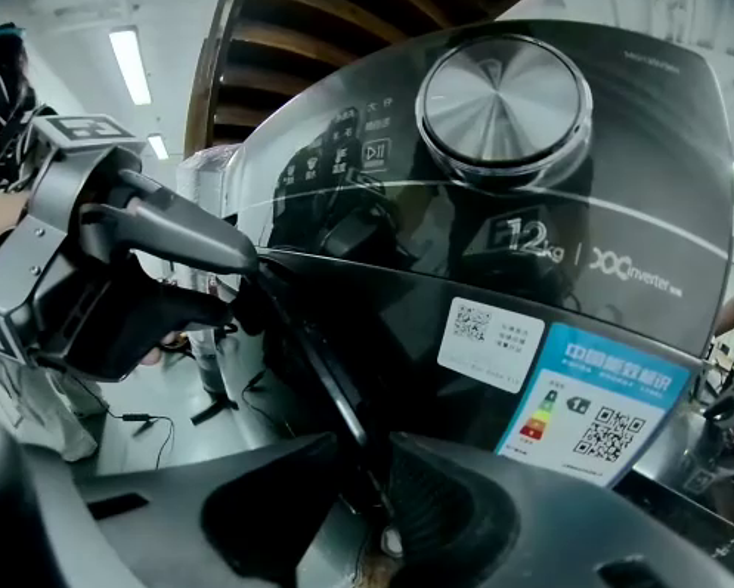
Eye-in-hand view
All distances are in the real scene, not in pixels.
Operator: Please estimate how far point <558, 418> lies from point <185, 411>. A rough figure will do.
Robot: 124 centimetres
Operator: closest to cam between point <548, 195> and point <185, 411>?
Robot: point <548, 195>
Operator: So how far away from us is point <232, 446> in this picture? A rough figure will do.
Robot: 66 centimetres
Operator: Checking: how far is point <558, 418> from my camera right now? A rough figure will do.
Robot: 6 centimetres
